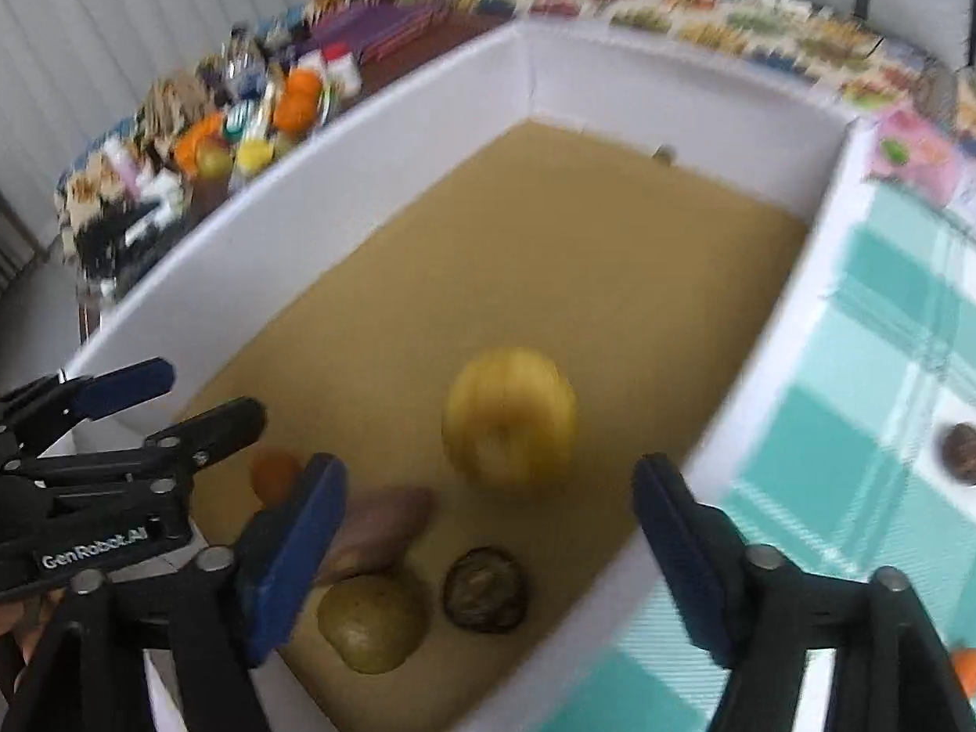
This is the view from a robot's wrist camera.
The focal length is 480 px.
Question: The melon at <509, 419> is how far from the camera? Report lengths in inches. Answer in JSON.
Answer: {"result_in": 8.0}

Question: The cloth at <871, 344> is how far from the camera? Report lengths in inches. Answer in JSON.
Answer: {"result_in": 9.3}

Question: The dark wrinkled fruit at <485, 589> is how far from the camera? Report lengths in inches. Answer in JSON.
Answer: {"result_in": 7.4}

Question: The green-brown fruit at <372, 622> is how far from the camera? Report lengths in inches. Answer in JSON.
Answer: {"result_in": 6.9}

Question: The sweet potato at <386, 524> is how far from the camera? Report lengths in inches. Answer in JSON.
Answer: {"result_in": 8.3}

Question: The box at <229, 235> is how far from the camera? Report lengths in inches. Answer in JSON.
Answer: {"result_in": 11.0}

